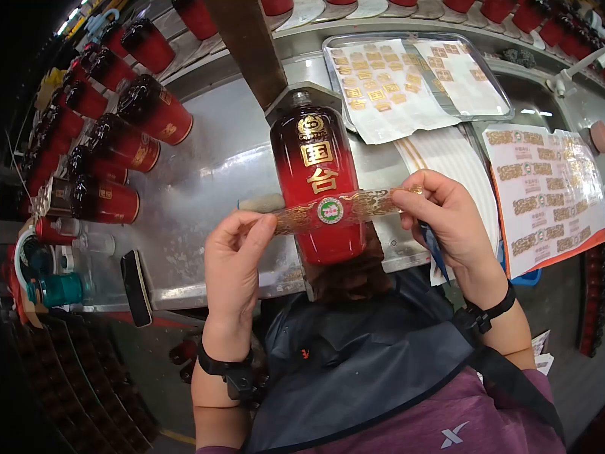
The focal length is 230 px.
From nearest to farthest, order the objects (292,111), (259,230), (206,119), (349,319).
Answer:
1. (259,230)
2. (292,111)
3. (349,319)
4. (206,119)

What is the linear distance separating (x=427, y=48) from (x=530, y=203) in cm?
37.9

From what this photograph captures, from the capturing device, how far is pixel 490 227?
28.8 centimetres

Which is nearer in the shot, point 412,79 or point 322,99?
point 322,99

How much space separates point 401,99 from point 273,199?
281 millimetres

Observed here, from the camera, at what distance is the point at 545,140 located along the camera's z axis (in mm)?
264

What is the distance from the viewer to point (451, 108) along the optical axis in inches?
12.02

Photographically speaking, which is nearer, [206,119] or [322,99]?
[322,99]

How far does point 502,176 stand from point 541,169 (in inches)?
5.34

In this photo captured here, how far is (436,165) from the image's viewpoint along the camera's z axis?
1.035 ft

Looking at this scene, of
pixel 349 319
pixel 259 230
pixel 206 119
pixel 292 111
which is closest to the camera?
pixel 259 230

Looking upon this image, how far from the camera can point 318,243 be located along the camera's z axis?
23.3 centimetres

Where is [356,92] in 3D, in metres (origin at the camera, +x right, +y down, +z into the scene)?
(0.082, -0.229, 0.342)

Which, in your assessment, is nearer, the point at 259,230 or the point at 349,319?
the point at 259,230

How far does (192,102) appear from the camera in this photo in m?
0.40

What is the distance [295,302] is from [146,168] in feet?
1.31

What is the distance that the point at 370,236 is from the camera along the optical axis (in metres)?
0.28

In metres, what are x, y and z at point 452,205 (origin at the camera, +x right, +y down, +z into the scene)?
(0.145, -0.022, 0.192)

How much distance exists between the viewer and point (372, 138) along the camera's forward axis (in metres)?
0.30

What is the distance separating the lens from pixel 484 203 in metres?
0.29

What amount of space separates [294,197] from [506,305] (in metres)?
0.29

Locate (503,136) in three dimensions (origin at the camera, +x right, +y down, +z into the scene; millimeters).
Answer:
(355, -171, 279)

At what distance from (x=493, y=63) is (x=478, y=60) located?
0.218 feet
